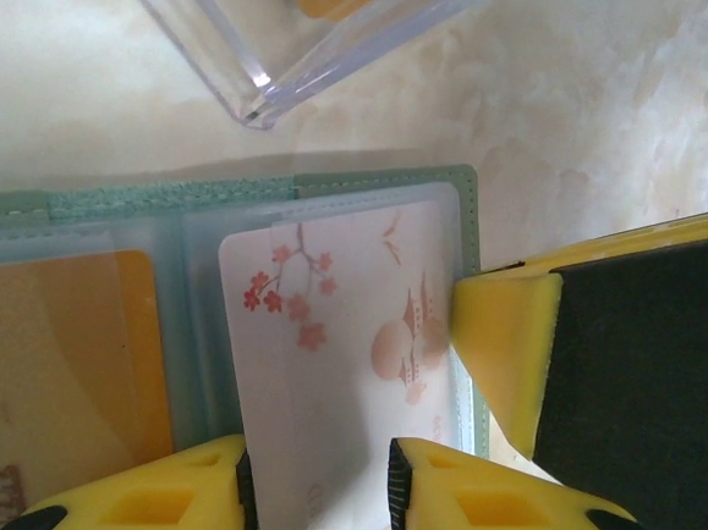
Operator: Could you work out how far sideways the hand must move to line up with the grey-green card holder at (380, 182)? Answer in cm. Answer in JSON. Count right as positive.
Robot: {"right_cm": 1.3}
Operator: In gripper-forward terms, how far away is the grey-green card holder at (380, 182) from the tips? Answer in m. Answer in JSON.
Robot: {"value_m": 0.042}
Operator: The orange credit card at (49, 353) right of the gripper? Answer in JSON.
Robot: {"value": false}
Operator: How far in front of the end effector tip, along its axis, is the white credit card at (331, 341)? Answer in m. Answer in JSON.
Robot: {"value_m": 0.009}
